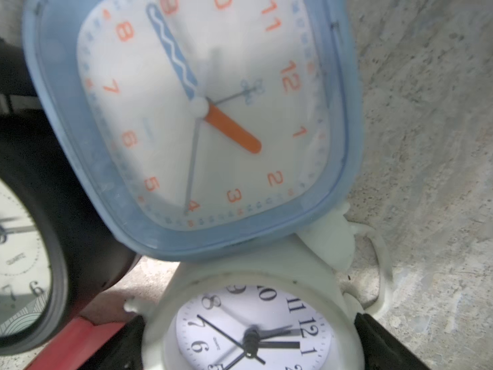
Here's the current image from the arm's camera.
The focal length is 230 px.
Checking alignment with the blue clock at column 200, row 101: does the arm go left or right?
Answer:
Left
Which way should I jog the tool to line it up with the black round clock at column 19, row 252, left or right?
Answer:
Left
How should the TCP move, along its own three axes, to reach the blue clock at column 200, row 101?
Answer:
1.7 cm left, then 8.1 cm up, then 2.2 cm forward
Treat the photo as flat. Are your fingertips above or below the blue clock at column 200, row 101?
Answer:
Below
